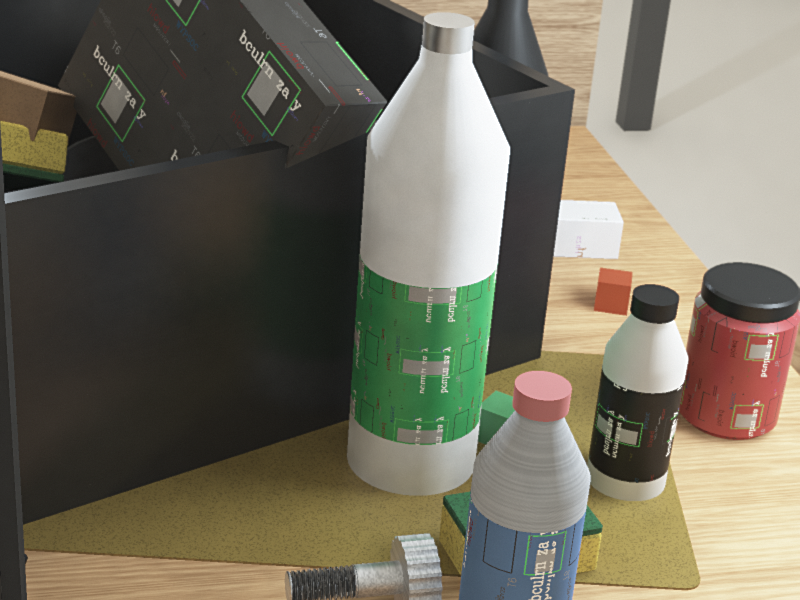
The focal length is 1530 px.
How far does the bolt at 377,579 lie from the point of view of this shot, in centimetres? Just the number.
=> 88.7
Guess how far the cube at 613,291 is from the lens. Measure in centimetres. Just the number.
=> 125.4
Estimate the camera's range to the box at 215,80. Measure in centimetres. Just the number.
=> 99.0
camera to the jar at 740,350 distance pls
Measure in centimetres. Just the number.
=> 106.4
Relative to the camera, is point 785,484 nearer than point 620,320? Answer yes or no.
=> Yes
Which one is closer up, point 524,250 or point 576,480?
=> point 576,480
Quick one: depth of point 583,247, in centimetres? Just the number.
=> 134.7
